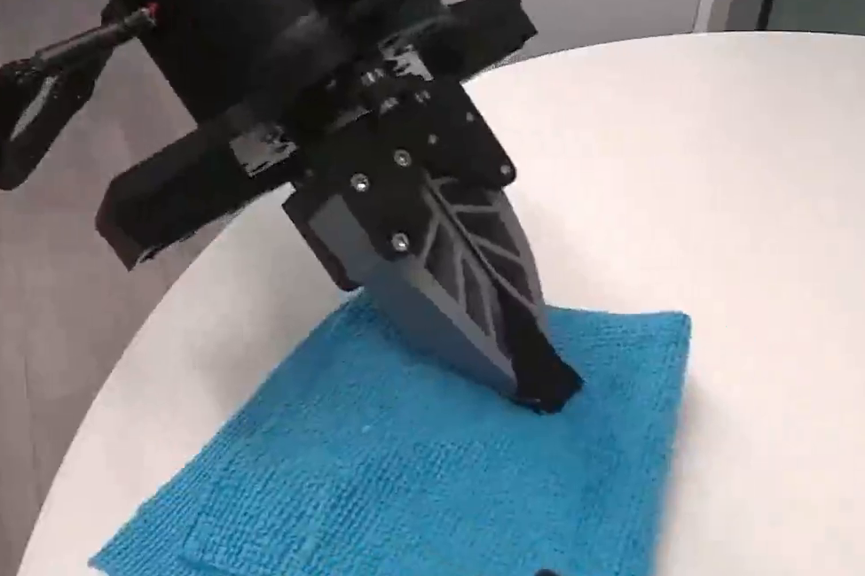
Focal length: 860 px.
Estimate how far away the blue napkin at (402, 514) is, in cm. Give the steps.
Physical span: about 12.3 cm
Edges: (186, 467), (650, 568)
Span in pixels = sqrt((650 - 186)^2 + (568 - 467)^2) = 475 px
Depth = focal length * physical span / span in pixels = 860 * 12.3 / 475 = 22.3 cm
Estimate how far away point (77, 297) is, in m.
1.52
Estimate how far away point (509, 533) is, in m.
0.22
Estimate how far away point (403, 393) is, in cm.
25.3
